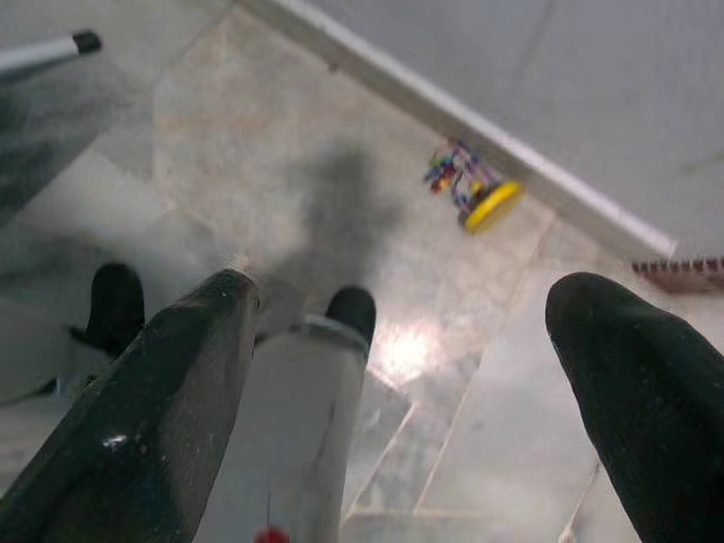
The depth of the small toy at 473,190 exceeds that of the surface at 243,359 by 53.1cm.
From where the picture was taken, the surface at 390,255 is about 63.6cm away.
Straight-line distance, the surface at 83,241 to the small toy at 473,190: 54.9cm.
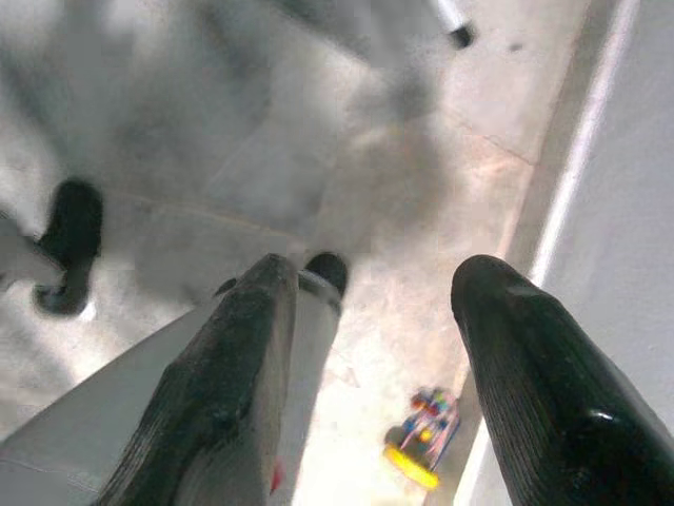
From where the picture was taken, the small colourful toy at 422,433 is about 64.2cm away.
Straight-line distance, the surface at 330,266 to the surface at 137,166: 31.0cm.
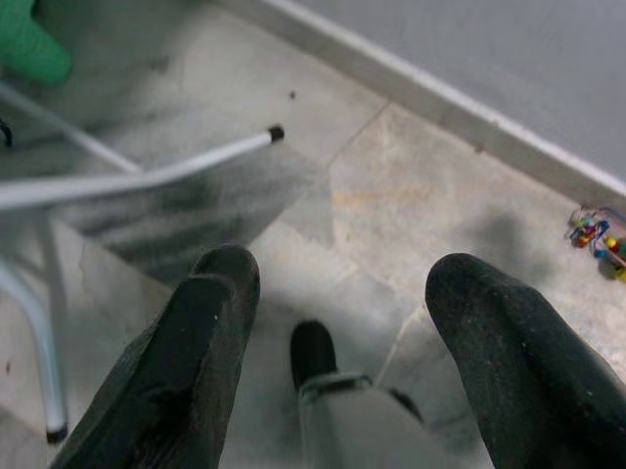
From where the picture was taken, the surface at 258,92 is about 71.9cm away.
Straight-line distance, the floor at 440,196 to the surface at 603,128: 24.2cm.
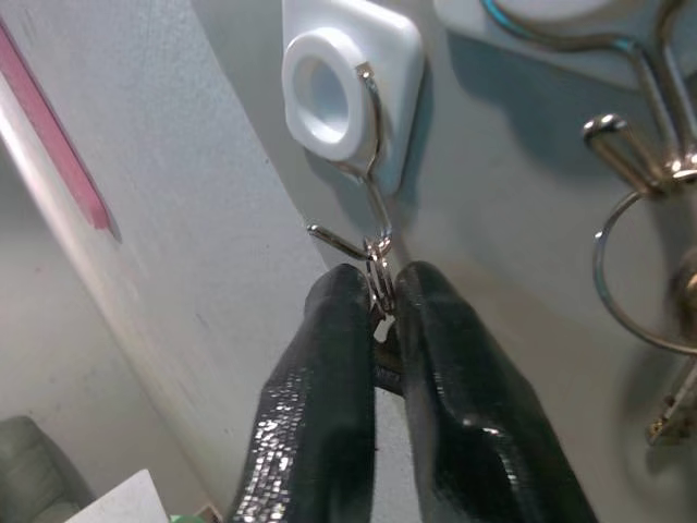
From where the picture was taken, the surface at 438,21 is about 8.2cm away.
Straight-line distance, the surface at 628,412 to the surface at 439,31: 8.3cm.
